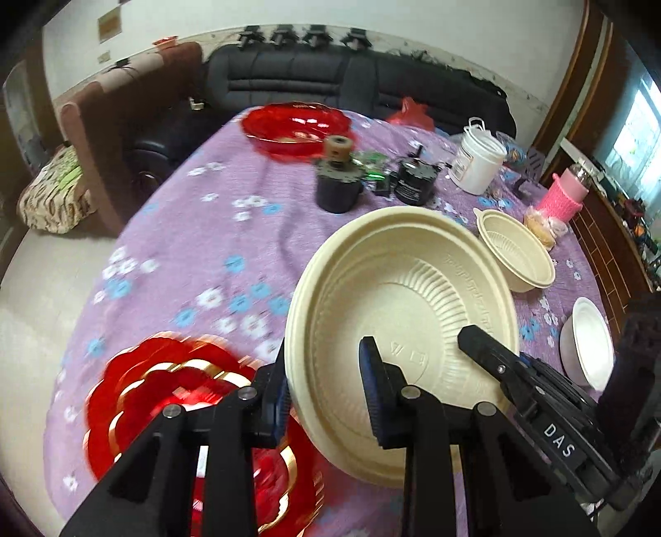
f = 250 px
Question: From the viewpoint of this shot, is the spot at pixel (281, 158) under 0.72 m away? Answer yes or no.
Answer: yes

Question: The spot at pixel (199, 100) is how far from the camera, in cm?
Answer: roughly 105.8 cm

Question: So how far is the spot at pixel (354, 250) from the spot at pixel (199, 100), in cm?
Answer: roughly 157.5 cm

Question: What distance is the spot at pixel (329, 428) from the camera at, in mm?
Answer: roughly 96 mm

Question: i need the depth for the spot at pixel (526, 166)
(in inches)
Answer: roughly 15.4 in

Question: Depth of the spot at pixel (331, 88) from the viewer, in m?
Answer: roughly 1.035 m

